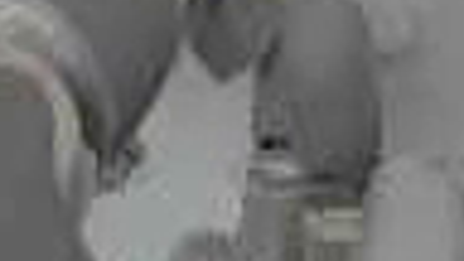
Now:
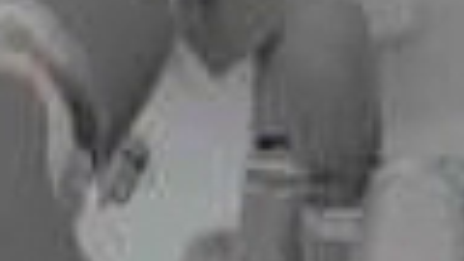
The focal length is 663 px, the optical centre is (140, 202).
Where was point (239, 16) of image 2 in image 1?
[243, 21]
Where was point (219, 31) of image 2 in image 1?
[224, 35]
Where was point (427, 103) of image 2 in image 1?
[420, 118]
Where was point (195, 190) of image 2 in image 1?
[198, 191]
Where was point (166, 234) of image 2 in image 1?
[164, 229]
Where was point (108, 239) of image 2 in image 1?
[112, 238]
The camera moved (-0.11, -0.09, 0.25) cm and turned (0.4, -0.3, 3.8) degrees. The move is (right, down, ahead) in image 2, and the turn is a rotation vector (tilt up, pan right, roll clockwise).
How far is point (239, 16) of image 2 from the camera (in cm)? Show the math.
Match in image 1: (243, 21)
Lens distortion: too large to triangulate
Depth by eye: about 11.3 cm
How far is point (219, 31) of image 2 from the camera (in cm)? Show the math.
Match in image 1: (224, 35)
Lens distortion: too large to triangulate
Depth by eye: about 11.5 cm
